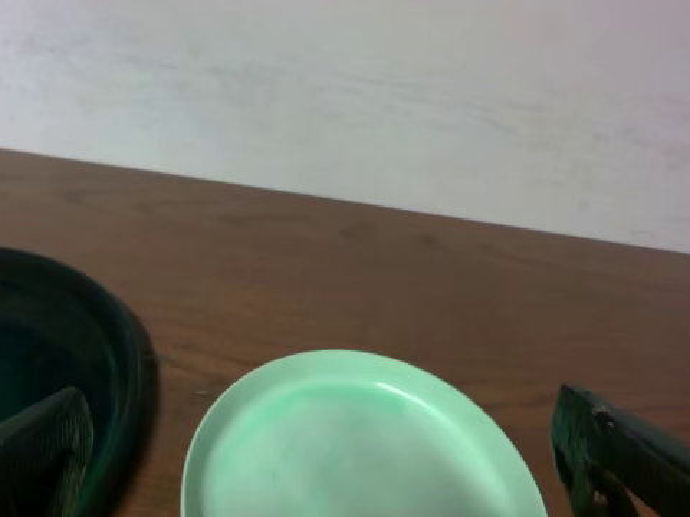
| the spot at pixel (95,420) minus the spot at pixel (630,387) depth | -5 inches |
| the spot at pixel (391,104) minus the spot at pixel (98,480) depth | 13 inches |
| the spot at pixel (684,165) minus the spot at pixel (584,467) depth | 20 inches |
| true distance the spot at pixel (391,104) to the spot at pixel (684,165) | 14 inches |
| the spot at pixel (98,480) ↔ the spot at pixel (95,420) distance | 2 inches |
